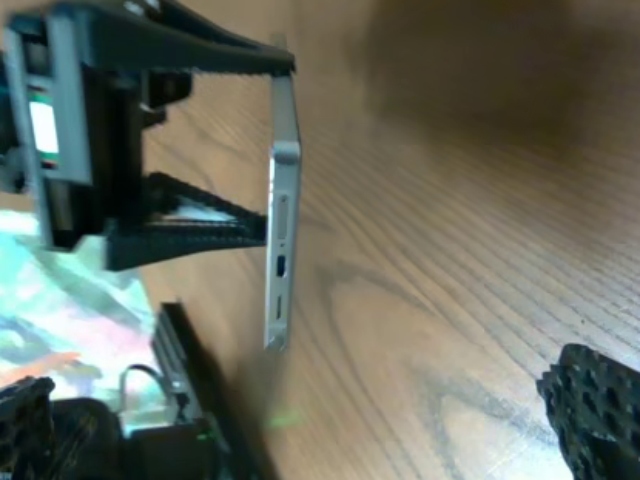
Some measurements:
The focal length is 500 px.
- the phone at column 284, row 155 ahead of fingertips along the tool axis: 3.0 inches.
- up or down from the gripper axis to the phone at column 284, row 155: Up.
